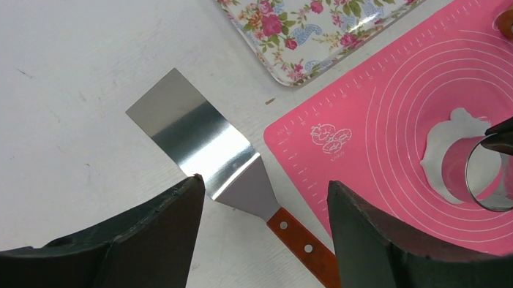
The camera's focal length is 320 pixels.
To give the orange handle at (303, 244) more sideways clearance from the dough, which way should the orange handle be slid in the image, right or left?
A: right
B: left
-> B
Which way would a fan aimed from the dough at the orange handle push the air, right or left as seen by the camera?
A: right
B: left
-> B
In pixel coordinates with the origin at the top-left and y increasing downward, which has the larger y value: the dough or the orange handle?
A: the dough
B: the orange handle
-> B
